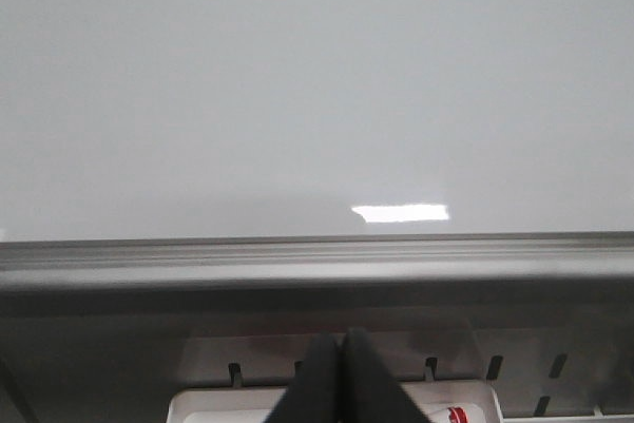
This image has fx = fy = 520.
(1) pointing at the white tray seen at (x=212, y=421): required horizontal and vertical move
Reply in plain English.
Solution: Correction is 0.08m left and 0.15m down.
(2) How much reach is still needed along the approach axis to get level with the white tray seen at (x=212, y=421)? Reply in plain English.
Solution: 0.16m in the pointing direction.
